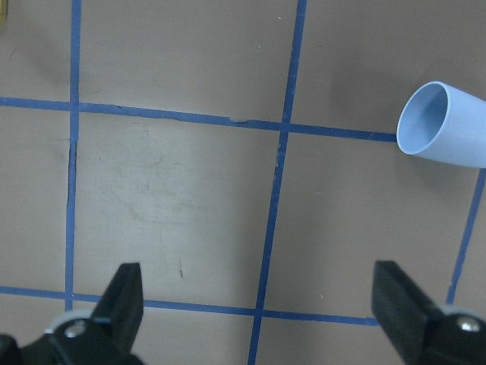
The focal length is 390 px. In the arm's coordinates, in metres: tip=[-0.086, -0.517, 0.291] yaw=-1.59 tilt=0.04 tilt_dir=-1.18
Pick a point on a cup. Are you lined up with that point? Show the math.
Cup: pixel (439, 138)
Going straight down, the gripper lands at: (235, 162)
Gap right in the picture ~ 0.194 m
Gap up in the picture ~ 0.033 m
Picture right, in the arm's axes = (cos(yaw), sin(yaw)) = (cos(-1.59), sin(-1.59)) = (-0.019, -1.000)
Picture up, in the arm's axes = (-sin(yaw), cos(yaw)) = (1.000, -0.019)
Move = gap right * picture right + gap up * picture up = 0.194 * (-0.019, -1.000) + 0.033 * (1.000, -0.019) = (0.029, -0.195) m
Target = tip + move = (-0.086, -0.517) + (0.029, -0.195) = (-0.057, -0.712) m
Length of the move = sqrt(0.029**2 + (-0.195)**2) = 0.197 m
Lined up (within 0.02 m)? 0.197 >= 0.02, so no
